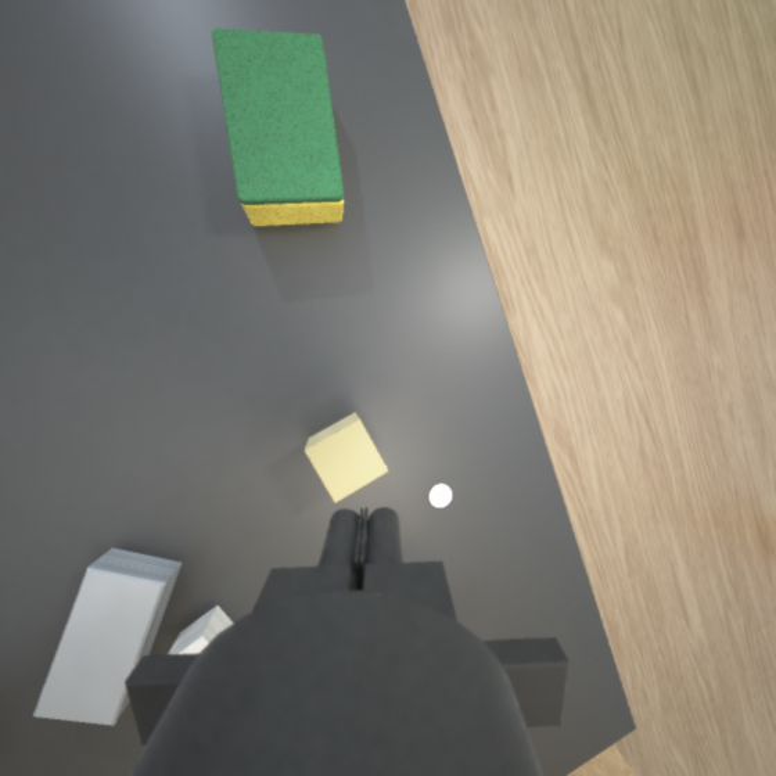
Do we move right or left to line up with the sponge at pixel (280, 126)?
Left.
What is the depth gap between the gripper fingertips and the coin at pixel (439, 495), along the approach direction only?
Roughly 12.0 centimeters.
Current distance from fingertips to point (101, 279)?
Roughly 23.8 centimeters.
Please say distance from gripper finger tip until the block at pixel (345, 457).
Roughly 8.0 centimeters.
Question for the scene: gripper goes 3.9 centimeters ahead in its facing direction — is the block at pixel (107, 636) still beyond it?
Yes.
